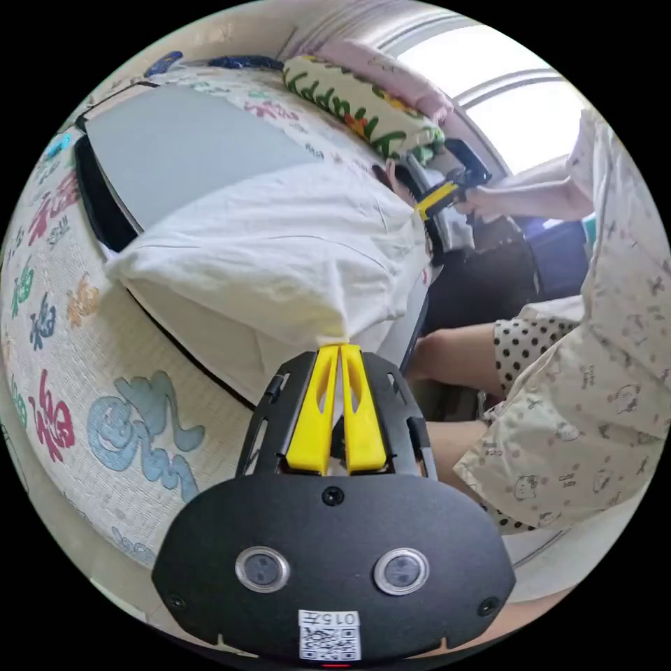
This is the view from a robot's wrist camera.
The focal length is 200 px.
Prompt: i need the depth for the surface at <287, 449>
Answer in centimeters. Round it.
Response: 6 centimetres

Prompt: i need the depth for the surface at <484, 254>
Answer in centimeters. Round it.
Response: 70 centimetres

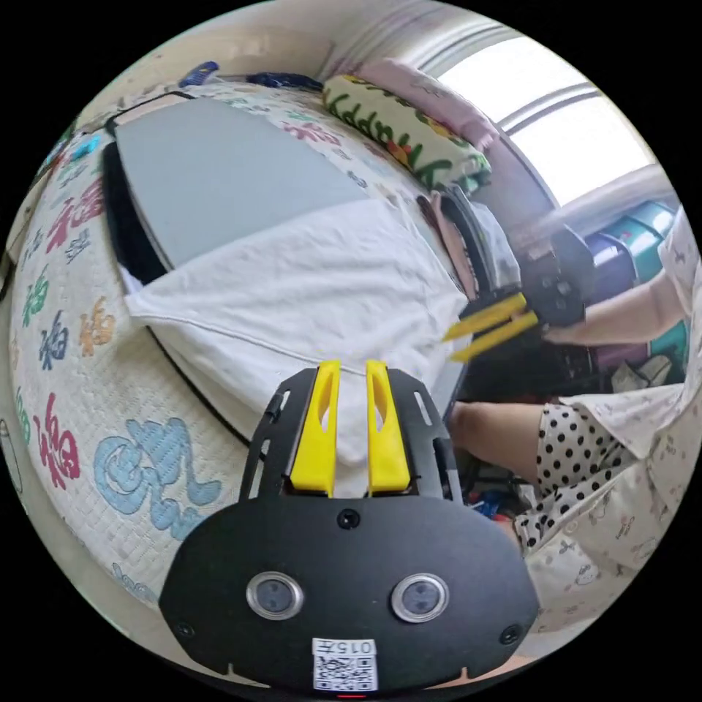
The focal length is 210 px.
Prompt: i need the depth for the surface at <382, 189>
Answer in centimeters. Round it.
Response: 46 centimetres

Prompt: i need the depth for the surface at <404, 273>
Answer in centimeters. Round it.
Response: 37 centimetres

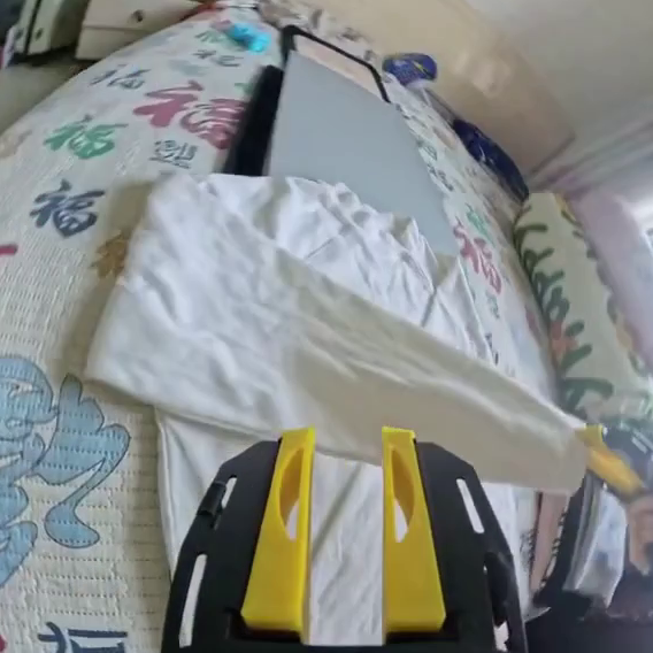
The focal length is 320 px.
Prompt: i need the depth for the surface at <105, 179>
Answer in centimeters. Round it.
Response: 30 centimetres

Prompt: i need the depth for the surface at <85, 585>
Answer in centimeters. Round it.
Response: 14 centimetres

